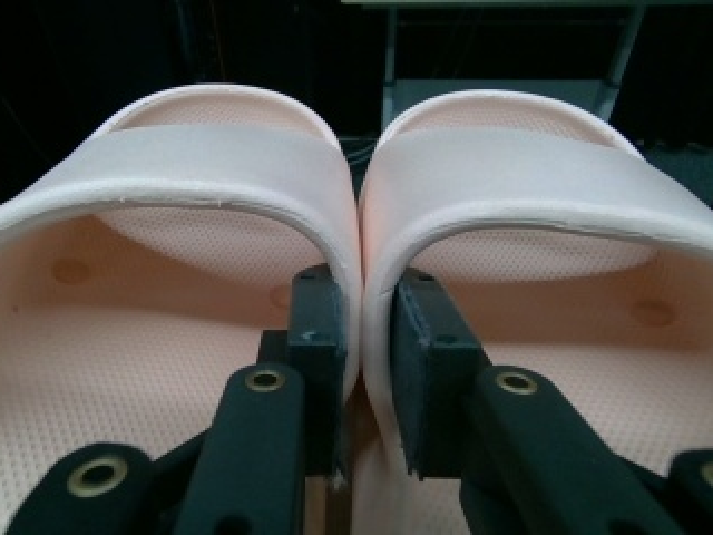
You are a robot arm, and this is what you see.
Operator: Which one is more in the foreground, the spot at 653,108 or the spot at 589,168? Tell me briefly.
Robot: Looks like the spot at 589,168.
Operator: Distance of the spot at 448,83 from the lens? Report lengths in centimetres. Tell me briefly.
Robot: 193.3 centimeters from the camera.
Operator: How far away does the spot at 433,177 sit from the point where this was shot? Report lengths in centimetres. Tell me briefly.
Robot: I'd estimate 10.6 centimeters.
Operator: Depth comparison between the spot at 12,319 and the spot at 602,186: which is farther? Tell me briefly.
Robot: The spot at 12,319, by depth.
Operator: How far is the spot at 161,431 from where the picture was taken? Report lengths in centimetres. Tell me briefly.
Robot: That's 13.9 centimeters.
